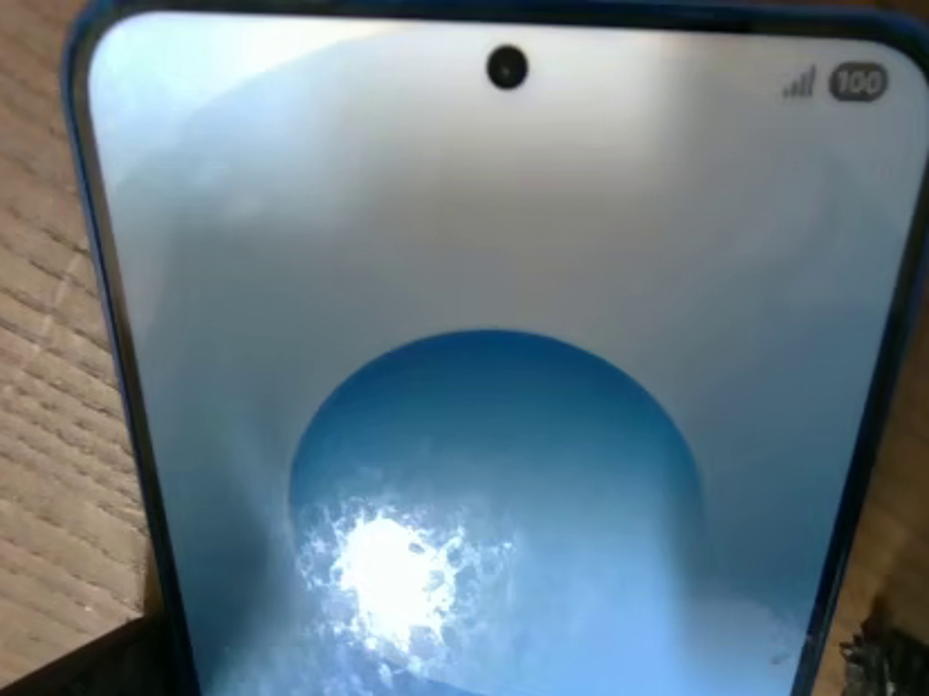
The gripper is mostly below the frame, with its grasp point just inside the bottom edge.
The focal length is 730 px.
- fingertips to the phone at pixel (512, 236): 5.6 centimetres
